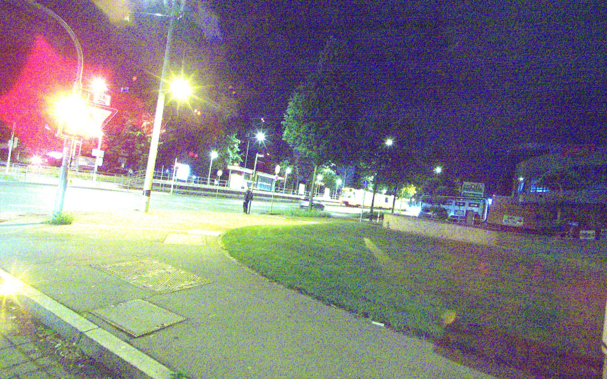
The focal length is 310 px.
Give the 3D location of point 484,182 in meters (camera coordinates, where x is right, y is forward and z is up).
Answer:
(33.34, 57.98, 2.73)

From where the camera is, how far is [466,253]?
6.22 m

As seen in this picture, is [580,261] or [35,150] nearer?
[580,261]

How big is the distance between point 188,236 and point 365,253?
16.0 feet

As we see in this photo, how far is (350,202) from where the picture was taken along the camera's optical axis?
198 feet

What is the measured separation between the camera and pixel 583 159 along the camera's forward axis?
134 feet

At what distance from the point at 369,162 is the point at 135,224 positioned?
2860 cm

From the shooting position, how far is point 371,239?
278 inches

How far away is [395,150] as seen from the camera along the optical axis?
35.1 meters

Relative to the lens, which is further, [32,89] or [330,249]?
[32,89]

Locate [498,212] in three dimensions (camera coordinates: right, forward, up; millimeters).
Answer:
(35194, 56609, -2450)

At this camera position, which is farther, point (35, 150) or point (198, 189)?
point (35, 150)

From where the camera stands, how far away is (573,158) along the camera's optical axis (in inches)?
1650

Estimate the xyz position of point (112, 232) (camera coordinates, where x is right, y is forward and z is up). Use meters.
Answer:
(-4.80, 7.77, -0.83)

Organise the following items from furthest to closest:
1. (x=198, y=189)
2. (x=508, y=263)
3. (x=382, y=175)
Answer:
1. (x=198, y=189)
2. (x=382, y=175)
3. (x=508, y=263)

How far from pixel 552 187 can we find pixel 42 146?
6096 cm

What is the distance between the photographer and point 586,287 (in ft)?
16.9

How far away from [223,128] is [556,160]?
5207cm

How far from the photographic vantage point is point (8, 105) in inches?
1614

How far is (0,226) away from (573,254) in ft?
46.1

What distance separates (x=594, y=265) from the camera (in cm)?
660

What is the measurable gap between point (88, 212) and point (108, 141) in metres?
41.2

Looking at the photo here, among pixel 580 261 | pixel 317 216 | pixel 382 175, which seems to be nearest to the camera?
pixel 580 261
